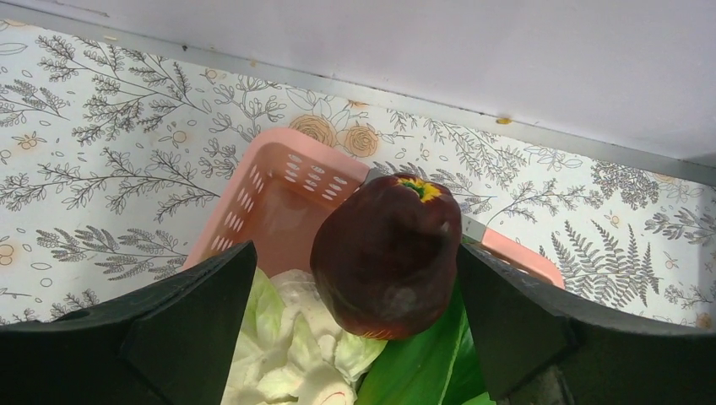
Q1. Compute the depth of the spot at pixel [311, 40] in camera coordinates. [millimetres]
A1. The estimated depth of the spot at pixel [311, 40] from the camera is 255 millimetres.

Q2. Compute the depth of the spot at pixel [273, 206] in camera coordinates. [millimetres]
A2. The estimated depth of the spot at pixel [273, 206] from the camera is 271 millimetres.

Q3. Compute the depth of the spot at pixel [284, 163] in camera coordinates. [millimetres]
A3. The estimated depth of the spot at pixel [284, 163] from the camera is 228 millimetres.

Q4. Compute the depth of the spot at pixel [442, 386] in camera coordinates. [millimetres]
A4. The estimated depth of the spot at pixel [442, 386] from the camera is 179 millimetres.

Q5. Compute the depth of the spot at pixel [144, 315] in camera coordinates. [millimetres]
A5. The estimated depth of the spot at pixel [144, 315] from the camera is 75 millimetres.

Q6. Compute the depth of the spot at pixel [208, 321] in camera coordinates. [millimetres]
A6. The estimated depth of the spot at pixel [208, 321] from the camera is 105 millimetres.

